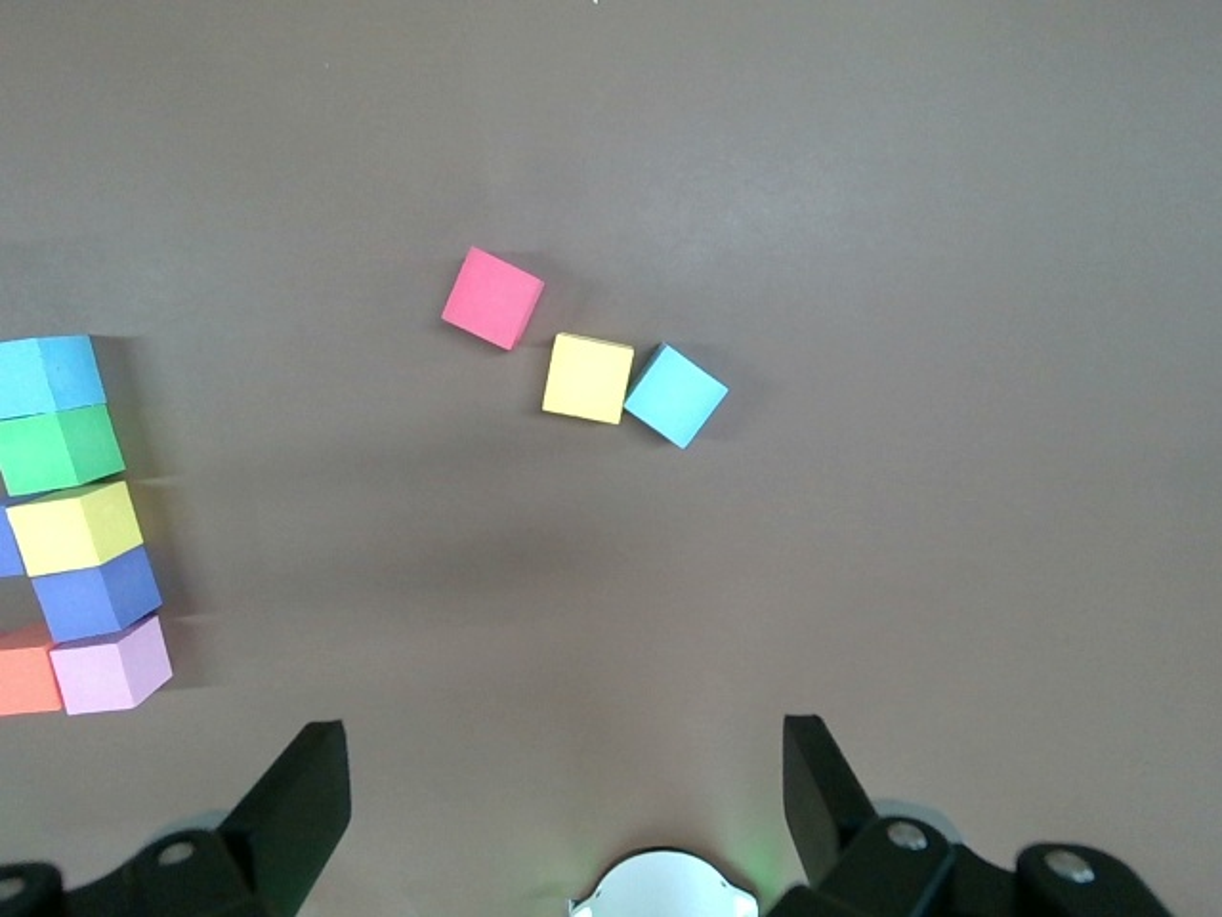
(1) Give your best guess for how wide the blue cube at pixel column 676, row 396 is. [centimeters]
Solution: 6.2 centimeters or so.
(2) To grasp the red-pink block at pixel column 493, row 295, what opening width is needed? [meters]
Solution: Looks like 0.061 meters.
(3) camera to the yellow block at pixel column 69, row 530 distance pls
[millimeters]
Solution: 605 millimeters, roughly.
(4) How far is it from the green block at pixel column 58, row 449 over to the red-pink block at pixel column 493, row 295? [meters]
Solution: roughly 0.377 meters
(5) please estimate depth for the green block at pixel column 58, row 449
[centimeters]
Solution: The camera is 59.1 centimeters from the green block at pixel column 58, row 449.
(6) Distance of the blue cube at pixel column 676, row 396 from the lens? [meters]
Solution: 0.583 meters, roughly.
